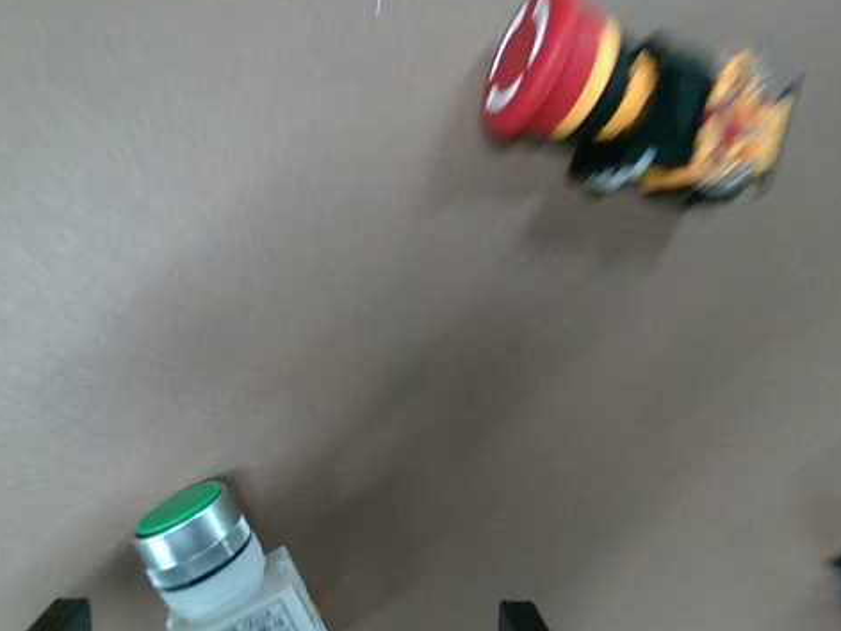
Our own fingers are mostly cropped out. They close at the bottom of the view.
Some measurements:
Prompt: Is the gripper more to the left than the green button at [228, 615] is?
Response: no

